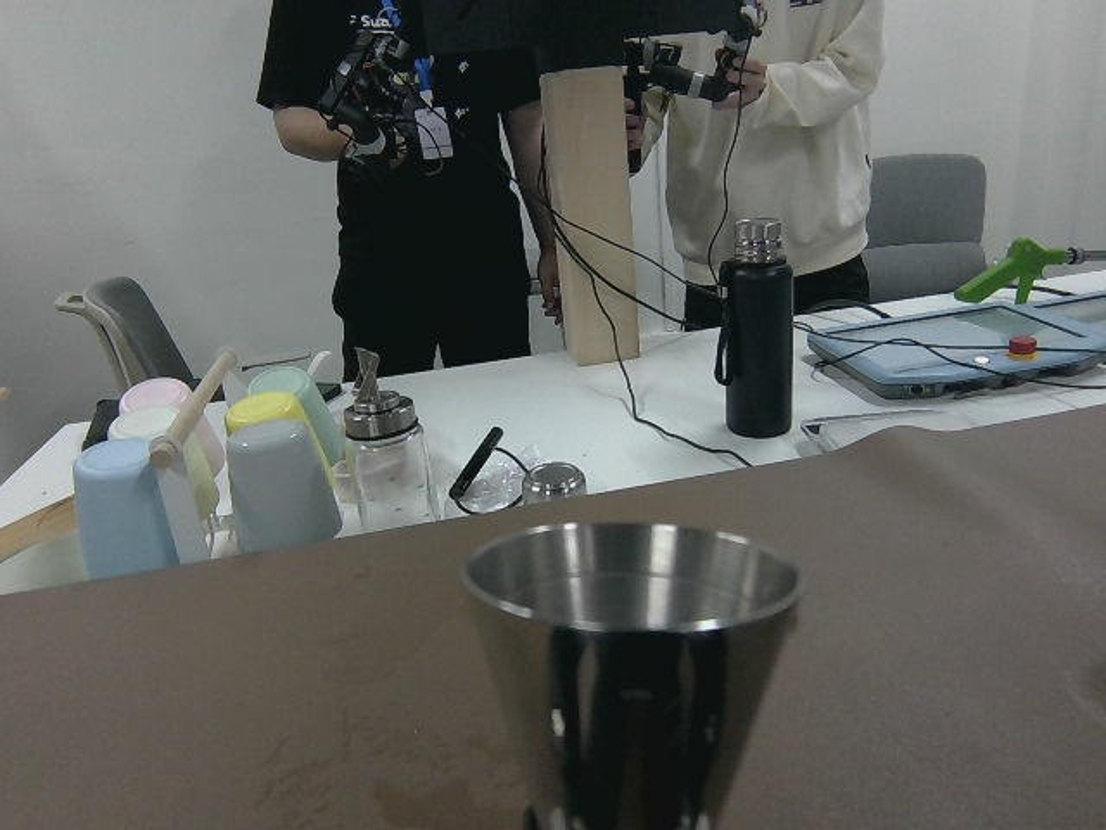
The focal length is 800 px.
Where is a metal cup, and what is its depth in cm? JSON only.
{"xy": [631, 638], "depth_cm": 17.6}
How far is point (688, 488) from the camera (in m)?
0.547
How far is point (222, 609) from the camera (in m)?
0.463
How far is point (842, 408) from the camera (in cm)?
92.1
